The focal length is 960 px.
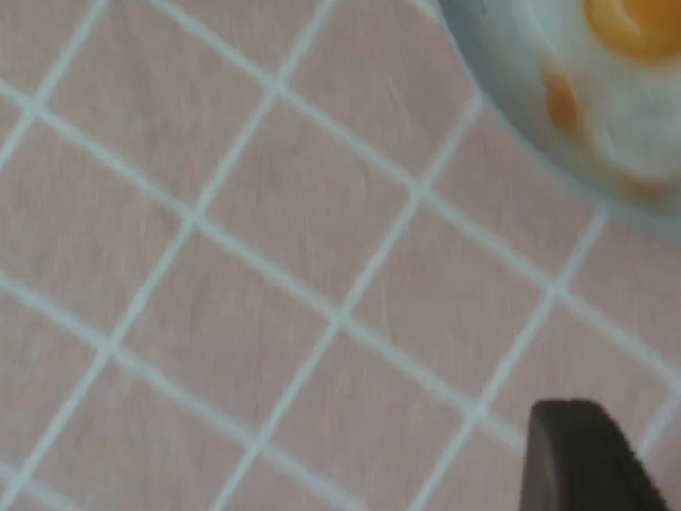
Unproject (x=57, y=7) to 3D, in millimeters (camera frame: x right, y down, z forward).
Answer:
(-72, -63, 238)

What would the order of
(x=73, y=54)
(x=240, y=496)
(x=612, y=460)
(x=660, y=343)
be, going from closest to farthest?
(x=612, y=460) → (x=73, y=54) → (x=240, y=496) → (x=660, y=343)

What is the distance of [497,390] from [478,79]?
0.285 feet

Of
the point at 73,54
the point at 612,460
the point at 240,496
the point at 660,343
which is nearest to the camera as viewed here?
the point at 612,460

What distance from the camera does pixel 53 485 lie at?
0.249 meters

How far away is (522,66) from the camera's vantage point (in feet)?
0.865

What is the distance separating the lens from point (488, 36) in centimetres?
26.1

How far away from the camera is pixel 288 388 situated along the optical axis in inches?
10.27

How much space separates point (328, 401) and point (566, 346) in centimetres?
7.0

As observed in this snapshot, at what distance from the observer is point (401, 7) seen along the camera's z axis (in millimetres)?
259

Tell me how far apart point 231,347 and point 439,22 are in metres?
0.104

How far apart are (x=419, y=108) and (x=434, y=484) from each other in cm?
10.5

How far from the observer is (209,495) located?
258 millimetres

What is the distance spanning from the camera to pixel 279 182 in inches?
10.05

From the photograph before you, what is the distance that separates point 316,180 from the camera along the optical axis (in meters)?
0.258

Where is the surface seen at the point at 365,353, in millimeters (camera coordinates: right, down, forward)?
(7, 27, 265)

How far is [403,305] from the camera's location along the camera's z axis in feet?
0.873

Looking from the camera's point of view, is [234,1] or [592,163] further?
[592,163]

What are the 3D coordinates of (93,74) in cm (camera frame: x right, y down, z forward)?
(-6.3, -4.6, 24.2)

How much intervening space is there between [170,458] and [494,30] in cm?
14.4

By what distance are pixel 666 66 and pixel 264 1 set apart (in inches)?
4.40

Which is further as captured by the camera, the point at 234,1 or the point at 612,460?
the point at 234,1
